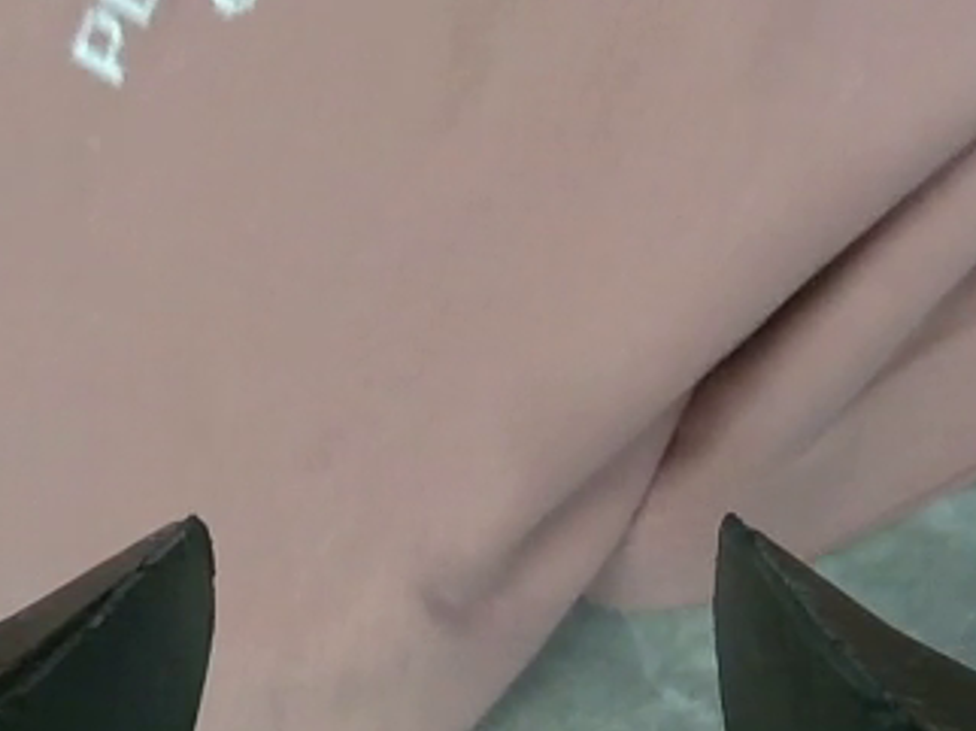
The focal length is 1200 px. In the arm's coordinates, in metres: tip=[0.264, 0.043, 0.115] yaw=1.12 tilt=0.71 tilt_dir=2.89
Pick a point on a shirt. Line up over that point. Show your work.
Shirt: at (416, 138)
Spot straight below the gripper: (564, 401)
Error right in the image: about -0.031 m
Error up in the image: about 0.056 m
Image right, in the arm's axes = (cos(yaw), sin(yaw)) = (cos(1.12), sin(1.12)) = (0.436, 0.900)
Image up, in the arm's axes = (-sin(yaw), cos(yaw)) = (-0.900, 0.436)
Move = error right * image right + error up * image up = -0.031 * (0.436, 0.900) + 0.056 * (-0.900, 0.436) = (-0.064, -0.003) m
New position = tip + move = (0.264, 0.043) + (-0.064, -0.003) = (0.200, 0.040) m
Distance to move = sqrt((-0.064)^2 + (-0.003)^2) = 0.064 m
Lined up before moving (within 0.02 m)? 0.064 >= 0.02, so no
